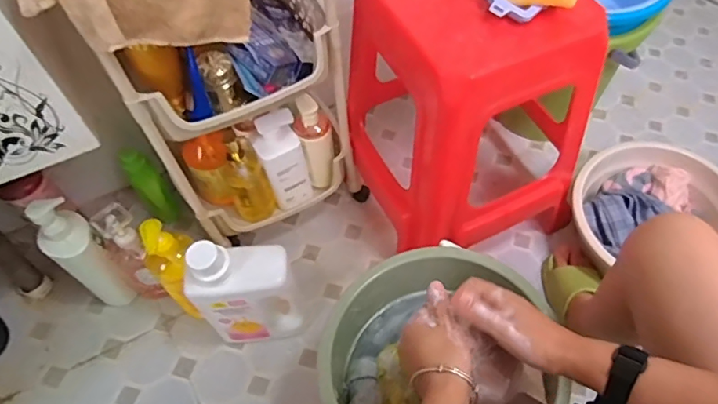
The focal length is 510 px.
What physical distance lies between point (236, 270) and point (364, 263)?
314 mm

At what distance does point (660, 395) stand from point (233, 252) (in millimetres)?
601

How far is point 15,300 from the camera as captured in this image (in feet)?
3.344

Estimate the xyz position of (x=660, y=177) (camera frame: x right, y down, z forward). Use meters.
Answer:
(0.626, -0.051, 0.991)

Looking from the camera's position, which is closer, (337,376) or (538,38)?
(538,38)

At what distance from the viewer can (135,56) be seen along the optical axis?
72.6cm

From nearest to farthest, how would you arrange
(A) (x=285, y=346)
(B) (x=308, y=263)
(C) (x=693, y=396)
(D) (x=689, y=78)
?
(C) (x=693, y=396) < (A) (x=285, y=346) < (B) (x=308, y=263) < (D) (x=689, y=78)

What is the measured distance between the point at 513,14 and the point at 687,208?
1.961 feet

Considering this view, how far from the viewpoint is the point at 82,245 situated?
2.866ft

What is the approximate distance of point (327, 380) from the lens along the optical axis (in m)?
0.618

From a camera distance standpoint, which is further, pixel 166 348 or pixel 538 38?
pixel 166 348

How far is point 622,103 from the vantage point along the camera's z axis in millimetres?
1227

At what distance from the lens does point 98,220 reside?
0.861 metres

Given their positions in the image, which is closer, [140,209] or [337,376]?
[337,376]

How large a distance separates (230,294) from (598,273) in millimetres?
672

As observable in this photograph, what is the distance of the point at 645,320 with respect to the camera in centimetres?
51.6

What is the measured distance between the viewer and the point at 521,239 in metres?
1.030

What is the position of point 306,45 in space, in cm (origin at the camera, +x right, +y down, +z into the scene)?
(-7.9, -24.6, 84.7)

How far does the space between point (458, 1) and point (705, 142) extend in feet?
2.665

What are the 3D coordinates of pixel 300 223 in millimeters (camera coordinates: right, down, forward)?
(-119, 48, 1103)

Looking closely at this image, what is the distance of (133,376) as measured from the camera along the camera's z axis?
0.928 metres

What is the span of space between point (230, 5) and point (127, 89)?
17.6cm

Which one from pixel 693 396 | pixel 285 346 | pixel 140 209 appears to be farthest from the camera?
pixel 140 209
